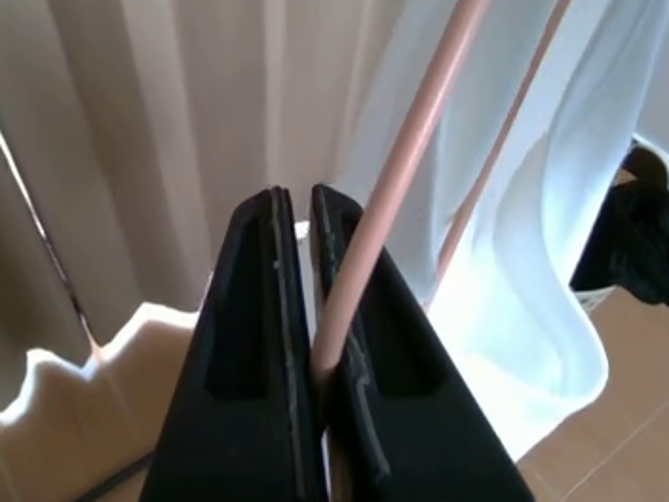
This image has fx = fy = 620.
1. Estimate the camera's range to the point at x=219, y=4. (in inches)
33.5 in.
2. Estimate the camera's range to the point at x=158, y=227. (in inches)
42.9 in.
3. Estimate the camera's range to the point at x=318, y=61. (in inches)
41.0 in.
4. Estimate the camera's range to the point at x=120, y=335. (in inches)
49.4 in.
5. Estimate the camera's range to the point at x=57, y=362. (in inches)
46.5 in.
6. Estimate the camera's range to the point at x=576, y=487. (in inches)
52.2 in.
